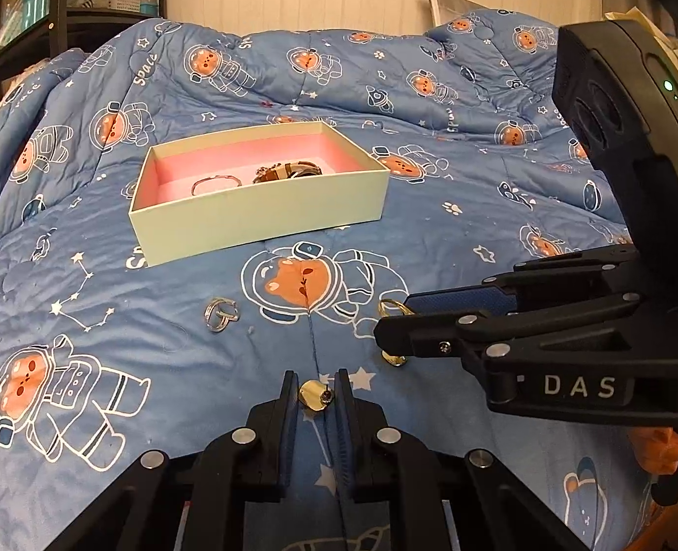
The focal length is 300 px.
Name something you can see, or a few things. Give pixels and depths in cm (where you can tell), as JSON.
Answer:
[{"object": "watch", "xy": [292, 171], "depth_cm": 27.3}, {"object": "blue quilt", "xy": [121, 275], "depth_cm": 17.9}, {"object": "open box", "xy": [260, 214], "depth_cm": 21.0}, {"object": "silver ring", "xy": [221, 314]}, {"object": "bracelet", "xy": [216, 182]}]

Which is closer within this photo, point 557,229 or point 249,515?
point 249,515

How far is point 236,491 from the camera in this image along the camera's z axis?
55 mm

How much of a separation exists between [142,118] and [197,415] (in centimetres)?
44.3

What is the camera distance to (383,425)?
8.3cm

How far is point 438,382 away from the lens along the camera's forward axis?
141 mm

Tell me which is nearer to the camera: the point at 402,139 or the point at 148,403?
the point at 148,403

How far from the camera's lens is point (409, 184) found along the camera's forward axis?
313 mm

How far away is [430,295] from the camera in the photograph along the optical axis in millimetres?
149

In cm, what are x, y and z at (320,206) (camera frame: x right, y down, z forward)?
(-1.4, -5.3, 22.7)

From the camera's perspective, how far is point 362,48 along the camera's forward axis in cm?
51.7

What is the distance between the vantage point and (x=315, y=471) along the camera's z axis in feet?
0.334

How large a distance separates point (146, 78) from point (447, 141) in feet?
1.577

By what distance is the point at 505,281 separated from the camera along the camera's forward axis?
0.130 m

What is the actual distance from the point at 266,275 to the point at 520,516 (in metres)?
0.185

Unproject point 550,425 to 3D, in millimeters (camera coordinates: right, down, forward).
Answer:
(116, 76, 118)

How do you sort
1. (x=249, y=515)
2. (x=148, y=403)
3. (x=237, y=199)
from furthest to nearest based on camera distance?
1. (x=237, y=199)
2. (x=148, y=403)
3. (x=249, y=515)

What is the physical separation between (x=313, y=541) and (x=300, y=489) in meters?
0.023
